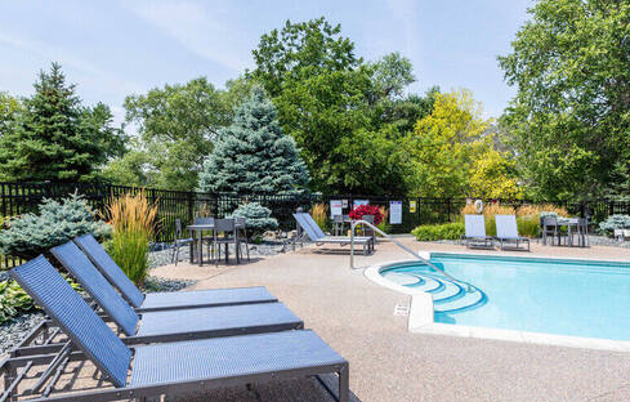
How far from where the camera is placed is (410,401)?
2436 millimetres

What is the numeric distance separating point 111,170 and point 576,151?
2715cm

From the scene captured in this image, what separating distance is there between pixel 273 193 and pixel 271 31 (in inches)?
568

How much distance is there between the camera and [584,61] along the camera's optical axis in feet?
53.7

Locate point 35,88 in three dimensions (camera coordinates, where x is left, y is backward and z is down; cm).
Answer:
(1363, -2057, -548)

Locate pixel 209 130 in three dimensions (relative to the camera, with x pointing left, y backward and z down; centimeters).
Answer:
(816, -3238, -540)

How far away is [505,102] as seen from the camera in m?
20.4

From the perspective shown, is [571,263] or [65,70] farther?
[65,70]

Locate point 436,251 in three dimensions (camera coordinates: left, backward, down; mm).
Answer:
(-2968, -10138, 1253)

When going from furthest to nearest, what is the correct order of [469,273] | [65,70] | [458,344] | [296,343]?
[65,70] > [469,273] > [458,344] > [296,343]

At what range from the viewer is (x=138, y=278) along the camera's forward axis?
5.22 m

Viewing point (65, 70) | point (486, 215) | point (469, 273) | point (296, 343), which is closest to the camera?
point (296, 343)

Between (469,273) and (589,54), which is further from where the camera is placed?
(589,54)

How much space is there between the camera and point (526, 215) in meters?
15.3

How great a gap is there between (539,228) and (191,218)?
1184 cm

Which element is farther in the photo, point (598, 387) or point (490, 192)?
point (490, 192)

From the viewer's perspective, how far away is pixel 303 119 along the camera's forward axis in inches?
882

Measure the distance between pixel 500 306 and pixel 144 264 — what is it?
5.22m

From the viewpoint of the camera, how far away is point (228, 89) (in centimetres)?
3332

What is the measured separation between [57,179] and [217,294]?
19.7m

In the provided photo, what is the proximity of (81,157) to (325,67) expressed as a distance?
45.6 feet

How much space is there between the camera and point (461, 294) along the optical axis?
684cm

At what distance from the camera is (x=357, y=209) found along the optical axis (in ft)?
40.1
